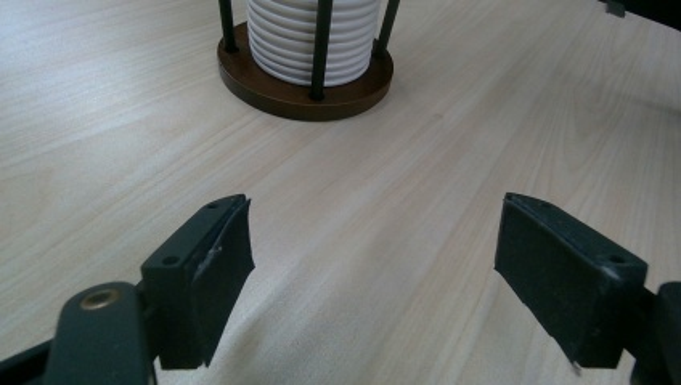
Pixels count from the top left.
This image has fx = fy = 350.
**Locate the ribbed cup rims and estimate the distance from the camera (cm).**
(312, 36), 17 centimetres

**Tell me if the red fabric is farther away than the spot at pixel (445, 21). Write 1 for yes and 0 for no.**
I can't find the red fabric in this picture.

